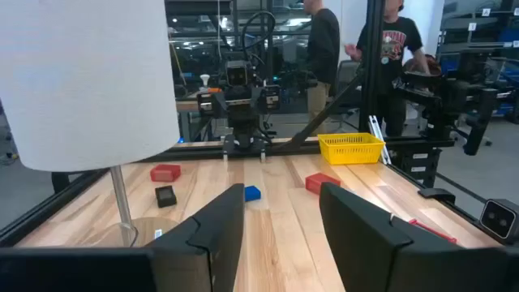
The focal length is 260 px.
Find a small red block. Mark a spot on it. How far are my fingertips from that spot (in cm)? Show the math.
Where the fingertips would meet: pixel (285, 194), depth ≈ 11.0 cm
Small red block: pixel (310, 186), depth ≈ 55.1 cm
Forward = object depth - fingertip depth = 55.1 - 11.0 = 44.1 cm
Right of the fingertips ≈ 9.4 cm
Down from the fingertips ≈ 5.9 cm
Total distance = √(forward² + right² + down²) = √(44.1² + 9.4² + 5.9²) = 45.5 cm
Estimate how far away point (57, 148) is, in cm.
22.5
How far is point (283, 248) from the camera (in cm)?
38.2
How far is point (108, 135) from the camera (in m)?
0.24
